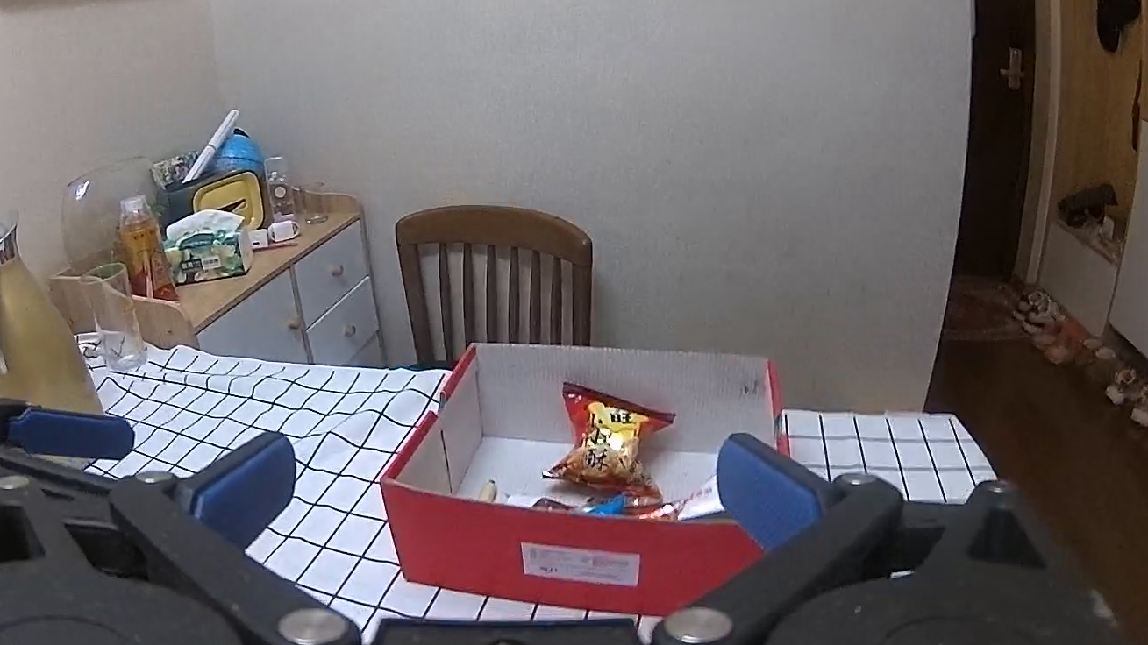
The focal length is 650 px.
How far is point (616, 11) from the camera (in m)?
1.122
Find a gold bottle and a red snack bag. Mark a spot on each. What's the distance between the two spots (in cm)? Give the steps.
Gold bottle: pixel (23, 344), depth ≈ 53.9 cm
Red snack bag: pixel (608, 427), depth ≈ 54.1 cm
Gap in the image plane ≈ 59.1 cm
Depth gap = 54.1 − 53.9 = 0.2 cm
Total distance = √(gap in the image plane² + depth gap²) = √(59.1² + 0.2²) = 59.1 cm
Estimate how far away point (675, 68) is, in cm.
113.7
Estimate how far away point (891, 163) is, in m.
1.096
